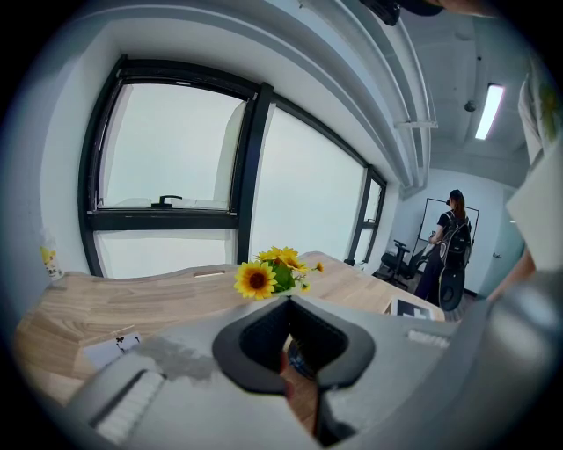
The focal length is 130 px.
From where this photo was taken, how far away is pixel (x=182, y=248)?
651 millimeters.

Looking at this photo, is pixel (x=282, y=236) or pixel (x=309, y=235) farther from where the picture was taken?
Pixel (x=309, y=235).

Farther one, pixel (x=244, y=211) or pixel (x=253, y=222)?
Pixel (x=253, y=222).

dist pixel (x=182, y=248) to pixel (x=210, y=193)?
357 millimeters.

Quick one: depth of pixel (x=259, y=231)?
934 millimeters.

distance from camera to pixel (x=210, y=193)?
702 millimeters.

